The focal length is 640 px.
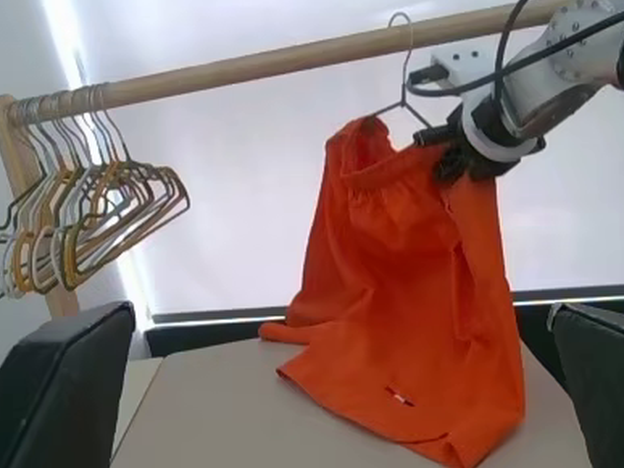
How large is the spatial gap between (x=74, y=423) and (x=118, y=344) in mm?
21

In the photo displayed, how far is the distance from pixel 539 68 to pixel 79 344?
45.9 centimetres

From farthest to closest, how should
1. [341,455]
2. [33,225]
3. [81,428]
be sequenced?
[33,225] → [341,455] → [81,428]

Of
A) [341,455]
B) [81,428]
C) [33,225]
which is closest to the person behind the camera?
[81,428]

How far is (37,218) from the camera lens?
0.72 m

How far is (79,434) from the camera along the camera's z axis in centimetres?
7.6

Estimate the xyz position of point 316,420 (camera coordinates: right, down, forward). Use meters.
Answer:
(0.004, 0.169, 0.565)

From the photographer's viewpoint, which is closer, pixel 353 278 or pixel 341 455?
pixel 341 455

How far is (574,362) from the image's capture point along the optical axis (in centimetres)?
9.9

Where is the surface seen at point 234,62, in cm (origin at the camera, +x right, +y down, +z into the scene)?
(-9.2, -20.0, 76.3)

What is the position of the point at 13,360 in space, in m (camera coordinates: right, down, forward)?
(-0.037, 0.015, 0.075)

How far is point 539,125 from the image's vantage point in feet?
1.65

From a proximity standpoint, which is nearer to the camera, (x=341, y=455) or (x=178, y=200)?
(x=341, y=455)

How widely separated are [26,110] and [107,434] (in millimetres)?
770

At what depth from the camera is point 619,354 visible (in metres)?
0.09

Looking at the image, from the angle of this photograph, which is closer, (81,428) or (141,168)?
(81,428)

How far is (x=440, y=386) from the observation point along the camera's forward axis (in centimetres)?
56.7

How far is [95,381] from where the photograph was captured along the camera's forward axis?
0.08 metres

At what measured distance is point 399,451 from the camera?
0.50m

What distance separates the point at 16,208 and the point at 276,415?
40.7cm

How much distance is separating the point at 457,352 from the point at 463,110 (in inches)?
8.61

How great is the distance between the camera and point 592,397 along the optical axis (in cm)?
9.4

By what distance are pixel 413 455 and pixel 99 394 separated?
446mm
